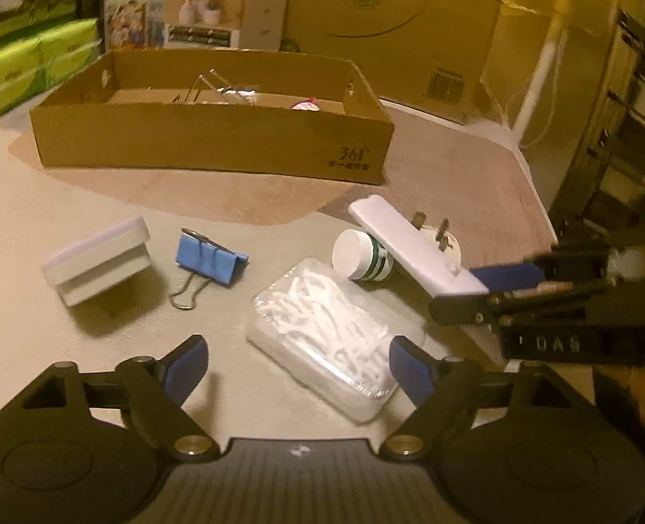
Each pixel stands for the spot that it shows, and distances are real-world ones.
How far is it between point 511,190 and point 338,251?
0.291m

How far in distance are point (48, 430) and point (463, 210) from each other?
0.361 meters

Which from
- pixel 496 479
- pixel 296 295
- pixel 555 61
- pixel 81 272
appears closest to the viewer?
pixel 496 479

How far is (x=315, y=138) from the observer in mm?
295

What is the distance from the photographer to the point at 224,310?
20.9 centimetres

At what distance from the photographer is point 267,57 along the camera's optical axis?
16.51 inches

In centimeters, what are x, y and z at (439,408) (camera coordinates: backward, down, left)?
(-7.5, 3.3, -2.7)

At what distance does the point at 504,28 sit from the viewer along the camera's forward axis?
0.765 m

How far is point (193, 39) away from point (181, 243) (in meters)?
0.366

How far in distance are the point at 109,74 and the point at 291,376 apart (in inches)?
17.93

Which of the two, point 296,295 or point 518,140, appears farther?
point 518,140

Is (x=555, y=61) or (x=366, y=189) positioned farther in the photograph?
(x=555, y=61)

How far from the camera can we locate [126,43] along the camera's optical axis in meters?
0.512

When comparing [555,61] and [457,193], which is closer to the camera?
[457,193]

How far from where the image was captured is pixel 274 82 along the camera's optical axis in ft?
1.469

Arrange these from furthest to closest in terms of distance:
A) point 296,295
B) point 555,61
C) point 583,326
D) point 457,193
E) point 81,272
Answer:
point 555,61 > point 457,193 > point 296,295 > point 81,272 > point 583,326

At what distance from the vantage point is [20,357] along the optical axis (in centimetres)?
14.9

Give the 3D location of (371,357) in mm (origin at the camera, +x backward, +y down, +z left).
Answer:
(-179, 49, -25)

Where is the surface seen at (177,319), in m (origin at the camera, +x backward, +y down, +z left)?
(-0.197, 0.034, 0.084)

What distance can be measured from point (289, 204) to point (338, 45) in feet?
1.175

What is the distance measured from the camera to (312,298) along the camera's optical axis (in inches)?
7.55

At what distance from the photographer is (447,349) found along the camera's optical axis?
0.720 ft

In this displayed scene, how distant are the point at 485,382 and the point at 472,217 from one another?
27.9 cm
